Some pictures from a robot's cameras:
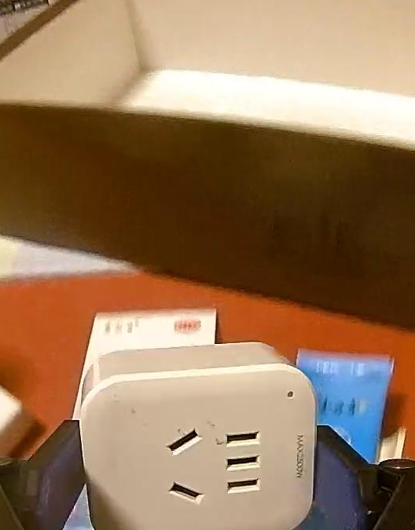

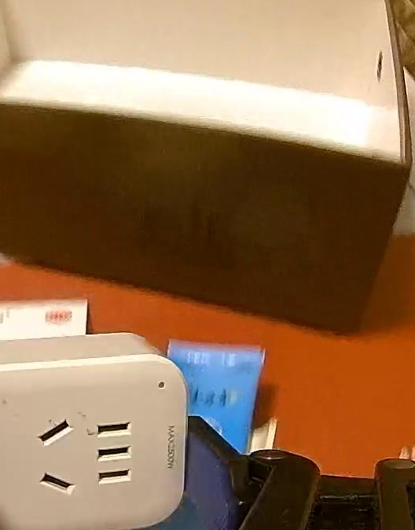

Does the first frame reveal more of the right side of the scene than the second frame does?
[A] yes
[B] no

[B] no

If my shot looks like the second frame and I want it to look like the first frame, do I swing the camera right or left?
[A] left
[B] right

[A] left

